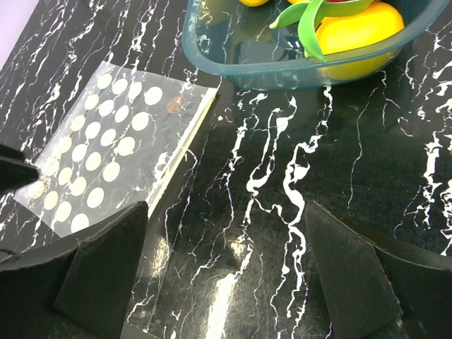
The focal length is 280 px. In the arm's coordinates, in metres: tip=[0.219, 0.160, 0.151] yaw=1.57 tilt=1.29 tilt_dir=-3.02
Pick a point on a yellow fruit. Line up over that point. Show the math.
Yellow fruit: pixel (346, 33)
Spot straight below the gripper: (283, 243)
Gap right in the picture ≈ 0.086 m
Gap up in the picture ≈ 0.163 m
Picture right, in the arm's axes = (cos(yaw), sin(yaw)) = (cos(1.57), sin(1.57)) = (0.001, 1.000)
Picture up, in the arm's axes = (-sin(yaw), cos(yaw)) = (-1.000, 0.001)
Move = gap right × picture right + gap up × picture up = 0.086 × (0.001, 1.000) + 0.163 × (-1.000, 0.001) = (-0.163, 0.086) m
Goal = tip + move = (0.219, 0.160) + (-0.163, 0.086) = (0.056, 0.246) m
Distance to move = √((-0.163)² + 0.086²) = 0.184 m
Lined up before the move (within 0.02 m)? 0.184 ≥ 0.02, so no
